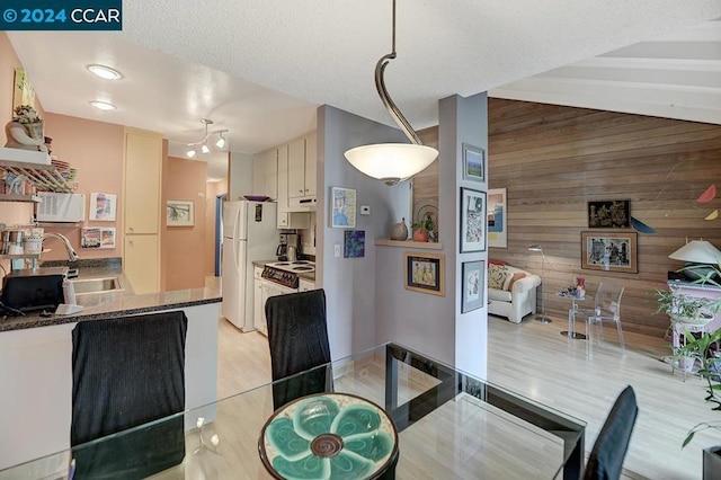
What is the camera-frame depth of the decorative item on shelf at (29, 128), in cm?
151.8
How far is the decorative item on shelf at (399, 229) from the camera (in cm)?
316.5
